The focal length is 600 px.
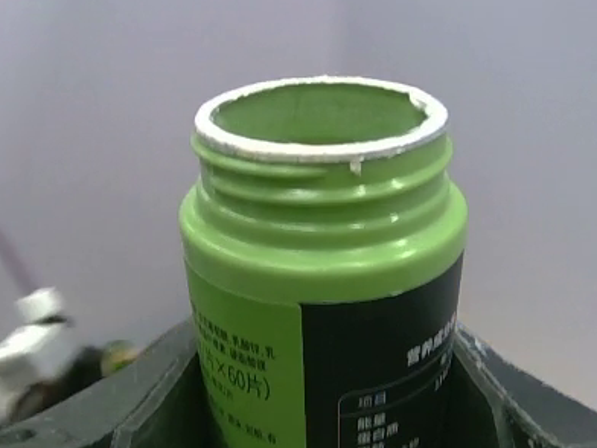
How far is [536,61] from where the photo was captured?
20.66 inches

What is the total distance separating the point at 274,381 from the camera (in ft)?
0.312

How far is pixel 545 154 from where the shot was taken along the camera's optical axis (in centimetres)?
56.1

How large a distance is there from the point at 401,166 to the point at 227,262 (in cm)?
2.9

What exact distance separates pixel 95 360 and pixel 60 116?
1.031ft

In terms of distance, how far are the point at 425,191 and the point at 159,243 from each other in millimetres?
668

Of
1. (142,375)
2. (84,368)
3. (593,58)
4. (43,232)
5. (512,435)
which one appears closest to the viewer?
(512,435)

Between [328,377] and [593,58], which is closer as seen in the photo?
[328,377]

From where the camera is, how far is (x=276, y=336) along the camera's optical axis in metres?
0.091

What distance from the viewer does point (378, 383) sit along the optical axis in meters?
0.095

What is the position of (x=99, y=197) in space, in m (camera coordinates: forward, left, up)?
(0.719, 0.232, 0.031)

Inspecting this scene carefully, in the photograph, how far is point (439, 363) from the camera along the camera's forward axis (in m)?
0.104

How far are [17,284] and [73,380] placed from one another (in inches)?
16.96

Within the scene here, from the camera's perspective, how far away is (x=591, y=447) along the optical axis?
2.60 inches

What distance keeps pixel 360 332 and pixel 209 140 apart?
0.036 m

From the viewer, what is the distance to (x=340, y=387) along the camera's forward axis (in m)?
0.094

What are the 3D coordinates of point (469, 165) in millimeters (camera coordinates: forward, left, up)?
(584, -169, 57)

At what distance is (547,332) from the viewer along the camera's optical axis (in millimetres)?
653

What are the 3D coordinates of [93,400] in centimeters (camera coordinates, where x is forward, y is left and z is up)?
(9.0, 3.1, -2.6)

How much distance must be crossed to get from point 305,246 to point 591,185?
1.828 ft

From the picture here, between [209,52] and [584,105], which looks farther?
[209,52]

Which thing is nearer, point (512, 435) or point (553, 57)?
point (512, 435)

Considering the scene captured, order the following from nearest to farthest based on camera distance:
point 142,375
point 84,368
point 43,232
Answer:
point 142,375
point 84,368
point 43,232
